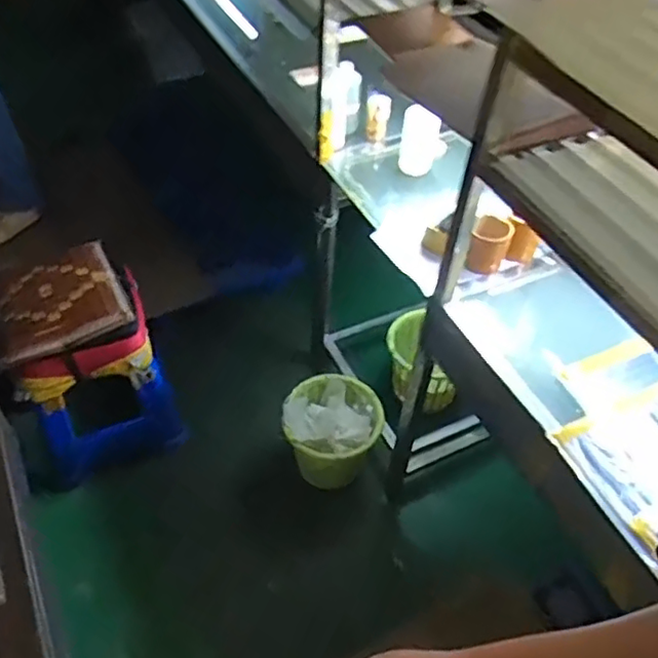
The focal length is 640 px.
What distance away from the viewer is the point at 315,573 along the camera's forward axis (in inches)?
63.07

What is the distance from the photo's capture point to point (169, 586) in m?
1.526

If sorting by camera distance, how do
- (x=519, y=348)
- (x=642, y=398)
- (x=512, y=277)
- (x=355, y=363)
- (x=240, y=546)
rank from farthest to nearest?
(x=355, y=363), (x=240, y=546), (x=519, y=348), (x=512, y=277), (x=642, y=398)

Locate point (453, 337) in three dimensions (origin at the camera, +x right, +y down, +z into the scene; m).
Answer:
(0.229, 0.015, 1.183)

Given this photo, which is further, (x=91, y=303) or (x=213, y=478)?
(x=213, y=478)

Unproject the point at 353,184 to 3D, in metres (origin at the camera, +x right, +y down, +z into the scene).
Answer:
(0.056, -0.326, 1.456)

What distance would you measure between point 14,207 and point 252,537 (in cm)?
133.6

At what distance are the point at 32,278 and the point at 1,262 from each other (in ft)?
2.623

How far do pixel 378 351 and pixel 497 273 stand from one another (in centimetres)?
62.7

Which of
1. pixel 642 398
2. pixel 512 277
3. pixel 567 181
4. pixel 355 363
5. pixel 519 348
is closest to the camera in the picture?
pixel 567 181

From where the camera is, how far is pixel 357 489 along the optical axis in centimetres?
172.0

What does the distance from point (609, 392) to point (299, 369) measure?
1.119 metres

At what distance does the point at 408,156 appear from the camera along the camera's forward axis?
1.478 meters

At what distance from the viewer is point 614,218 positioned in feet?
2.978

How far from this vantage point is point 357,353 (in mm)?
1908

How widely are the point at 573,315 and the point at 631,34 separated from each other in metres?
0.614

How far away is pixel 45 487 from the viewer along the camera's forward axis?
1.515m

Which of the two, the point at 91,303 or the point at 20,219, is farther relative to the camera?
the point at 20,219

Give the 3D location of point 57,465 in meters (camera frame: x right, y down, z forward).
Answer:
(-0.660, 0.333, 1.572)

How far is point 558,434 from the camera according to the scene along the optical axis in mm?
1010

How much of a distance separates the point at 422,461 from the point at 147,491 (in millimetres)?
715

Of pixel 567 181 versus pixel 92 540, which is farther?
pixel 92 540

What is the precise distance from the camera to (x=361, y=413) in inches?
66.36
